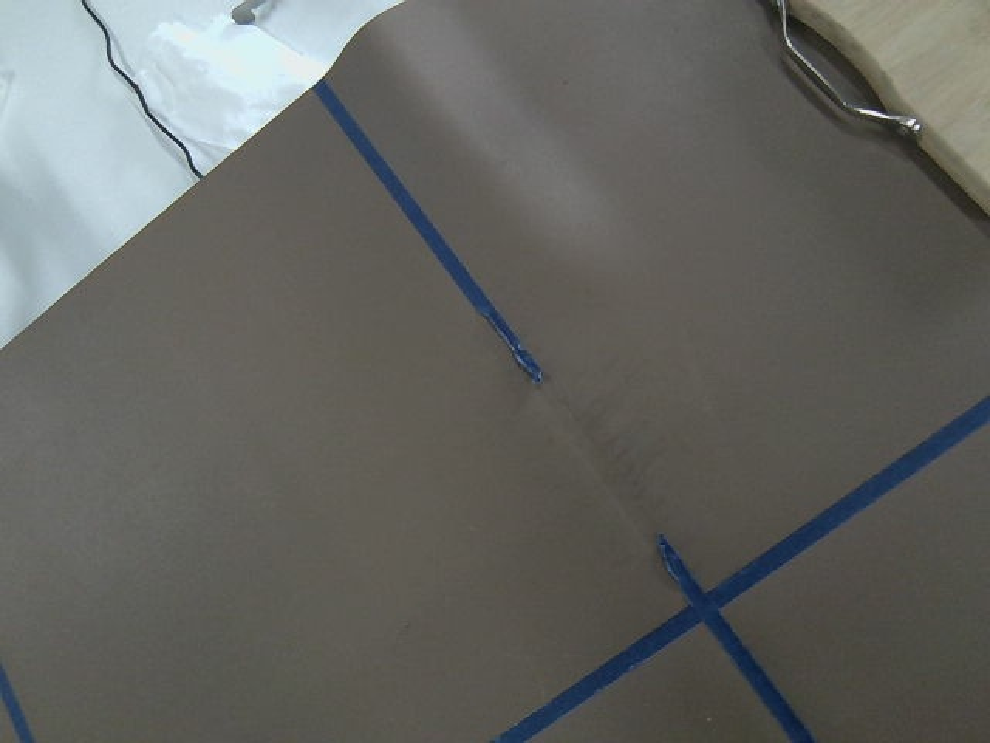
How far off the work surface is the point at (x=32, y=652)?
0.000m
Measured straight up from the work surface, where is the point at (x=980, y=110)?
0.017m
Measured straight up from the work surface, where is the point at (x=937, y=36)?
0.017m
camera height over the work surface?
0.403m
